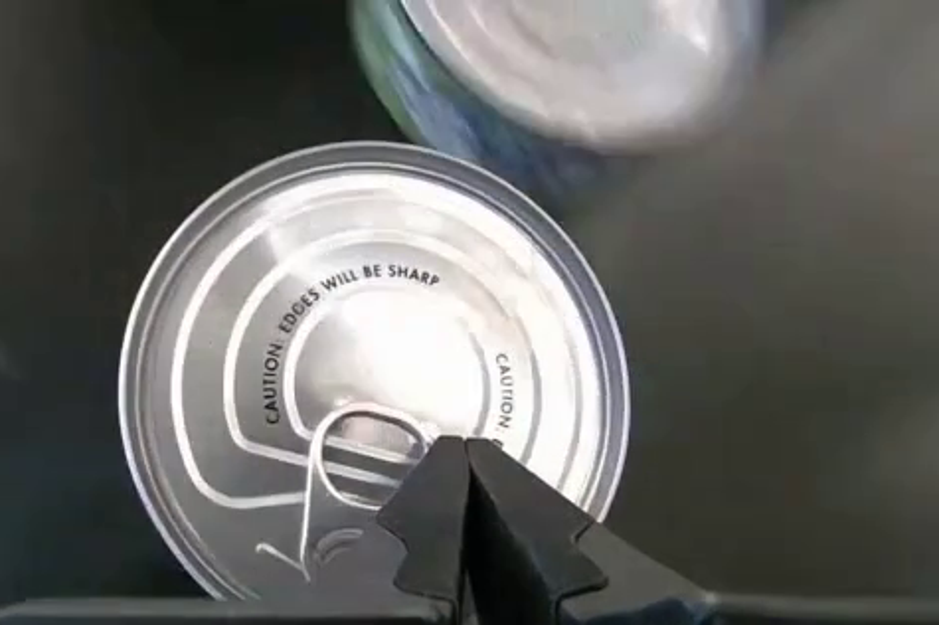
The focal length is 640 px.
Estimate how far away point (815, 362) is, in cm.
15.0
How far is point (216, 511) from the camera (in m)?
0.107
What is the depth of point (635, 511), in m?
0.136
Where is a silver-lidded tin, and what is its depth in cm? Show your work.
Position in the image: (368, 279)
Opposite edges: (122, 418), (601, 295)
Span in pixels = sqrt((601 - 122)^2 + (418 - 295)^2) = 495 px
True span ≈ 8.9 cm
Distance from the camera = focal length * true span / span in pixels = 640 * 8.9 / 495 = 11.5 cm
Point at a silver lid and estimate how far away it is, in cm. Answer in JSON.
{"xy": [613, 72], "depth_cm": 12.1}
